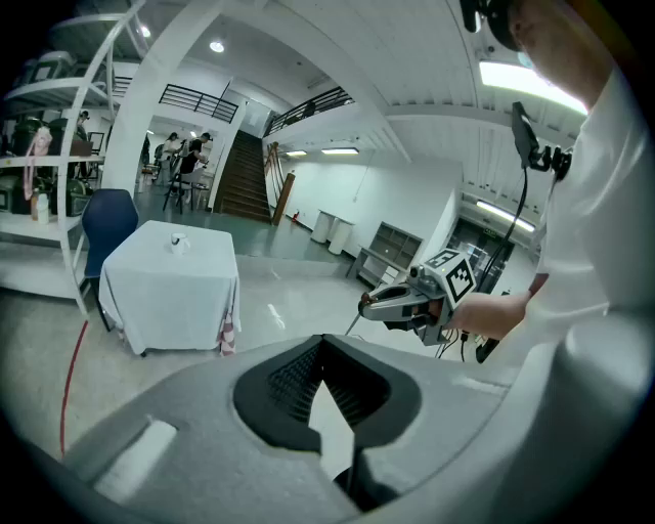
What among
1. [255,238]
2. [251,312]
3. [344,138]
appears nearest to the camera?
[251,312]

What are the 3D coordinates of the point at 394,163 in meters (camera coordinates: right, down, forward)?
(1.435, -2.025, 2.785)

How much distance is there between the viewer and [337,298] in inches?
87.46

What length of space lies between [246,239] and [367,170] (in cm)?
297.9

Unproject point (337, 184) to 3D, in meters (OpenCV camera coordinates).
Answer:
(0.285, -1.943, 3.773)

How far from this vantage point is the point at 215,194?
250.7 centimetres

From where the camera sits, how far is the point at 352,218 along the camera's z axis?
3.42 m

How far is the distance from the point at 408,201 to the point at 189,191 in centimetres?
426.6

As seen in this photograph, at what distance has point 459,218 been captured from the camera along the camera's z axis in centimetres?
359.5

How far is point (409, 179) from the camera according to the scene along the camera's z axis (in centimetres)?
259.2

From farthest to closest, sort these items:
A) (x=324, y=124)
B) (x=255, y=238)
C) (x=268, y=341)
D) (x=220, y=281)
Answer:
(x=324, y=124) > (x=255, y=238) > (x=268, y=341) > (x=220, y=281)

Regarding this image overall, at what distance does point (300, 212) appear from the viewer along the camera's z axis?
466.6 cm

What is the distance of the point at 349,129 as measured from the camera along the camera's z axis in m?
2.58

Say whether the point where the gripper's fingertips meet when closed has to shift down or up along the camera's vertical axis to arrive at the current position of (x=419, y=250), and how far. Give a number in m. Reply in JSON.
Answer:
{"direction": "up", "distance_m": 0.208}

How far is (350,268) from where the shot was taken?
9.884 ft

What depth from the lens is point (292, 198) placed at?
16.341 feet

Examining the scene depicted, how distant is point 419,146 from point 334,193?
223.4 centimetres

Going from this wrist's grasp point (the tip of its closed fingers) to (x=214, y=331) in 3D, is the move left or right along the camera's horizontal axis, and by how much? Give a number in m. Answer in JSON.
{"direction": "left", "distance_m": 0.648}

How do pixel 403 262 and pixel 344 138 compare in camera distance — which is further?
pixel 344 138

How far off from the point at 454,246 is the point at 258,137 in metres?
7.79

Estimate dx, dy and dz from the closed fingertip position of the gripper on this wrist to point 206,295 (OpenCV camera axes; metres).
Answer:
(-0.585, 0.120, 0.514)

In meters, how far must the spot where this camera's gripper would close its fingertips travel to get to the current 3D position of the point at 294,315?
1.61

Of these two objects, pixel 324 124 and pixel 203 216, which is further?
pixel 324 124

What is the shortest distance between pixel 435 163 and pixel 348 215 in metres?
2.12

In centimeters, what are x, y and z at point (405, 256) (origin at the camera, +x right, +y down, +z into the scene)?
(138.2, -5.2, 250.7)

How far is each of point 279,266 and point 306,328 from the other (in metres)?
0.94

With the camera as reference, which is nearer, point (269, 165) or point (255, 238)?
point (255, 238)
